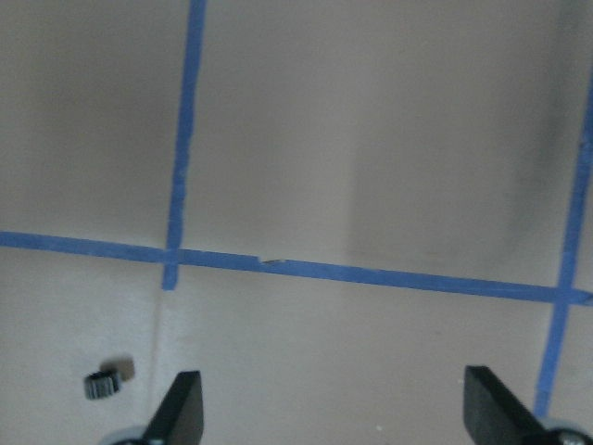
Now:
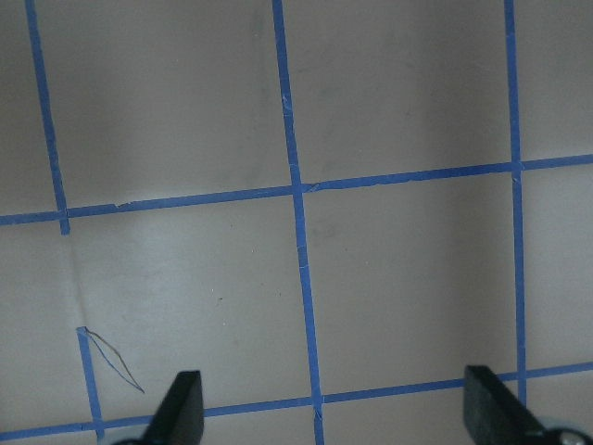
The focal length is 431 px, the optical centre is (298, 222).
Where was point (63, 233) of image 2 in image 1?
[165, 286]
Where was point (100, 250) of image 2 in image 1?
[216, 326]
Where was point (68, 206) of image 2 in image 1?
[183, 246]
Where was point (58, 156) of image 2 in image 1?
[189, 162]
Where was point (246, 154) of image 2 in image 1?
[492, 222]
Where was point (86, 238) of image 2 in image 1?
[199, 302]
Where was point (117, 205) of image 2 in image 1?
[261, 260]
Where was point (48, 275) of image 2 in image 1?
[124, 347]
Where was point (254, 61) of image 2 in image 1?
[546, 74]
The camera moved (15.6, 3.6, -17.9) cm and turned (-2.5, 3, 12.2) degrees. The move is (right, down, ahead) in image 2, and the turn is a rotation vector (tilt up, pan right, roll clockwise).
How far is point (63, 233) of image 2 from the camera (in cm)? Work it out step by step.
Match in image 1: (165, 286)
Lens distortion: small
Corrected for the turn = (165, 286) rotated by (2.5, -3, -12.2) degrees = (156, 297)
Parallax in x = 156 - 63 = 93 px
Pixels from centre = 156 - 298 = -142 px
Depth = (focal length * move right - pixels from centre * move ahead) / parallax = (431 * 15.6 - (-142) * (-17.9)) / 93 = (6723.6 - 2541.8) / 93 = 4181.8 / 93 = 45.0 cm
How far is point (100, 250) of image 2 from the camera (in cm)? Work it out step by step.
Match in image 1: (216, 326)
Lens distortion: small
Corrected for the turn = (216, 326) rotated by (2.5, -3, -12.2) degrees = (215, 325)
Parallax in x = 215 - 100 = 115 px
Pixels from centre = 215 - 298 = -83 px
Depth = (focal length * move right - pixels from centre * move ahead) / parallax = (431 * 15.6 - (-83) * (-17.9)) / 115 = (6723.6 - 1485.7) / 115 = 5237.9 / 115 = 45.5 cm
